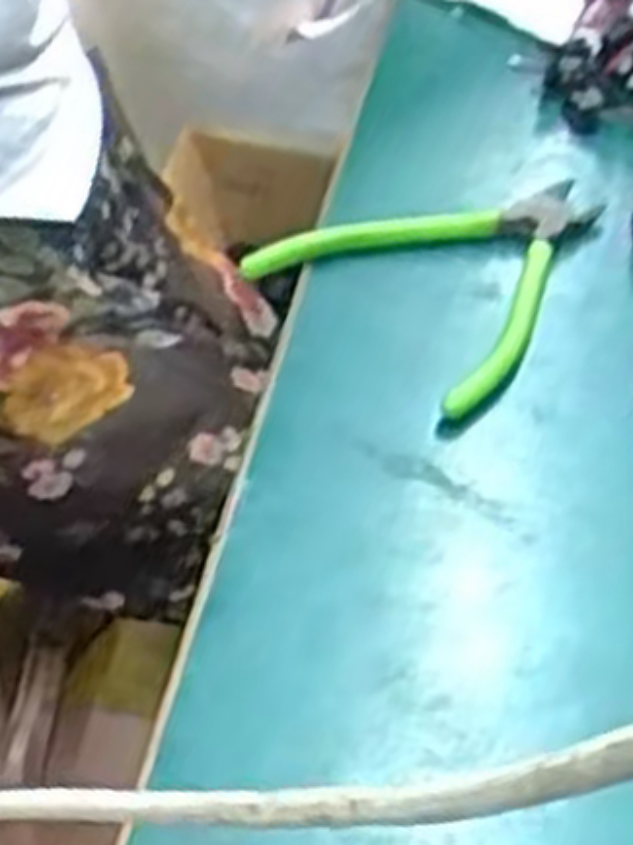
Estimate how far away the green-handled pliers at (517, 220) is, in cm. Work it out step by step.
Edges: (250, 251), (475, 412)
True span across the view ≈ 10.5 cm
Apparent span = √((475 - 250)² + (412 - 251)²) = 277 px
Focal length ≈ 1540 px
Distance = focal length × true span / apparent span = 1540 × 10.5 / 277 = 58.4 cm
